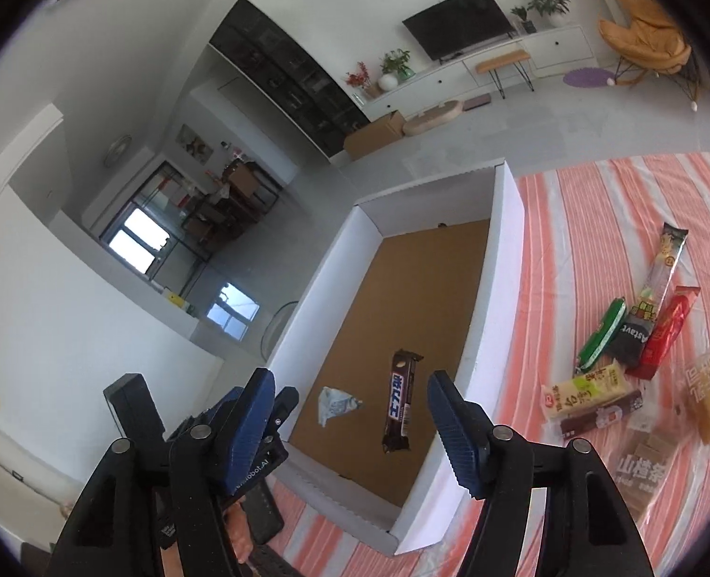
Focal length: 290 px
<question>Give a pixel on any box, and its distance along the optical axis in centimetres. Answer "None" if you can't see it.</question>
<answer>(502, 289), 28 cm</answer>
